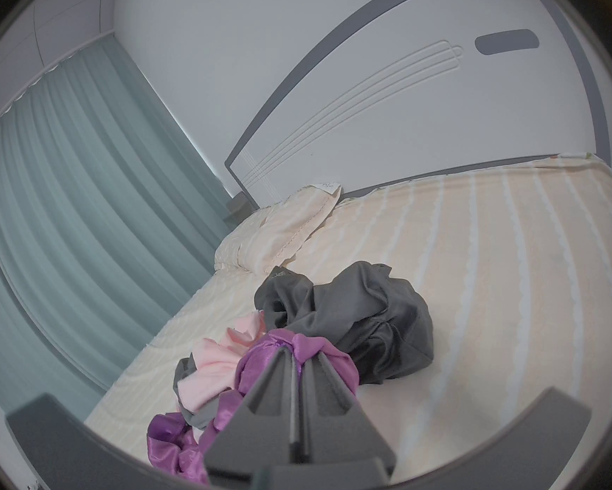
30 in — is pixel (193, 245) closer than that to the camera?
No.

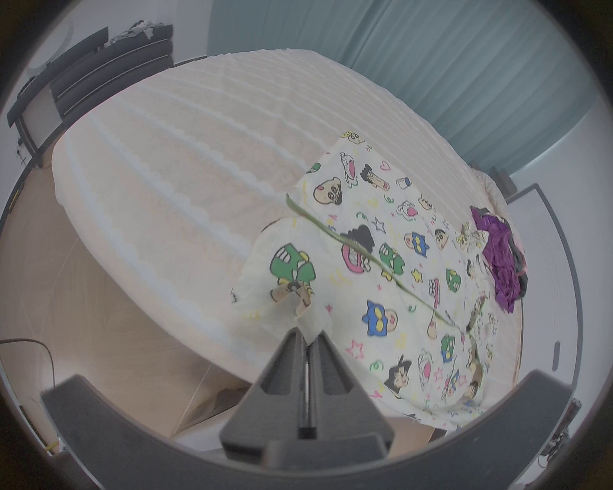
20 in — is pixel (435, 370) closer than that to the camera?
Yes.

